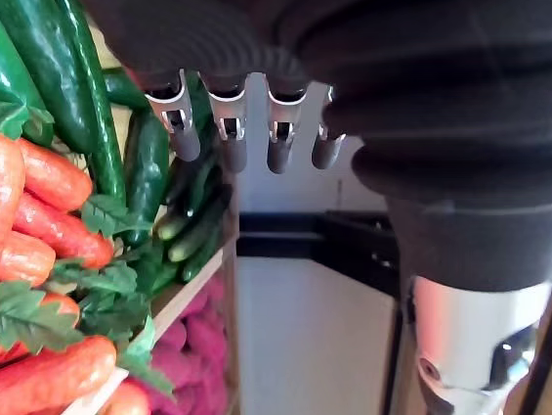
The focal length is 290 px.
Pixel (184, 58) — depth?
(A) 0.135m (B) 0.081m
(B)
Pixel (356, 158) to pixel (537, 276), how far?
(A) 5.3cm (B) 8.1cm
(A)
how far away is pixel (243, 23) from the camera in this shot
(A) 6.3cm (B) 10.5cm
(A)
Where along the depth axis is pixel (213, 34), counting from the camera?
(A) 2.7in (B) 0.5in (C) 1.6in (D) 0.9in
(A)
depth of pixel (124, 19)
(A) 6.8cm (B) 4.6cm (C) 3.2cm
(A)
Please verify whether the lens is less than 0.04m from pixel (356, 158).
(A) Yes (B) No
(B)
